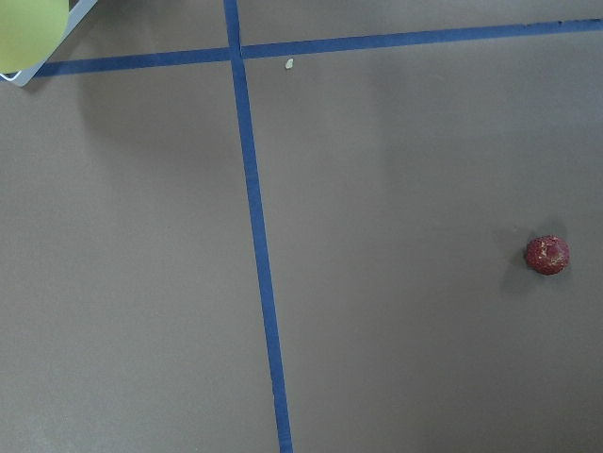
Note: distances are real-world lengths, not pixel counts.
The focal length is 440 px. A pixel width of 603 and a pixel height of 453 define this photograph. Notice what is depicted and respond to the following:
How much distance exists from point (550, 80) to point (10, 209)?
428 millimetres

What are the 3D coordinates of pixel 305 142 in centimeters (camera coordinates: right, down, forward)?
(0.3, -6.6, 33.7)

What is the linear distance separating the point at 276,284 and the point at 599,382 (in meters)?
0.284

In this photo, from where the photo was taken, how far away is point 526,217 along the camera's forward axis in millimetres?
356

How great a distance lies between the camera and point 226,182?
0.331m

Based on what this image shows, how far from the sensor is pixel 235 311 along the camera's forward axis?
333 millimetres

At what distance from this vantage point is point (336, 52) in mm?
338

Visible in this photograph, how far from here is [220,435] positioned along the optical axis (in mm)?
334

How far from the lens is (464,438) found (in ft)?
1.161

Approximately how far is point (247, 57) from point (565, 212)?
284 millimetres

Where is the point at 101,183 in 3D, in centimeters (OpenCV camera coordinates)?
(-14.7, -3.3, 32.2)

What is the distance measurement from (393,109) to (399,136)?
0.83 inches

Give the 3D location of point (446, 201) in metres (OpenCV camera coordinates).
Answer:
(0.115, -0.022, 0.349)

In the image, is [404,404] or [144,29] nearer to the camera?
[144,29]

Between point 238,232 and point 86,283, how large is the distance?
4.61 inches

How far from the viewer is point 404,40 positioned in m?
0.343

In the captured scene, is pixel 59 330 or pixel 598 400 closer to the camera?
pixel 59 330

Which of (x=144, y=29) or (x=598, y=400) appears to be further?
(x=598, y=400)

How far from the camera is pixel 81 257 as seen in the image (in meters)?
0.321

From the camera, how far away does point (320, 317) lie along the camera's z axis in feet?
1.116

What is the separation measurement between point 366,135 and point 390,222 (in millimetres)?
70
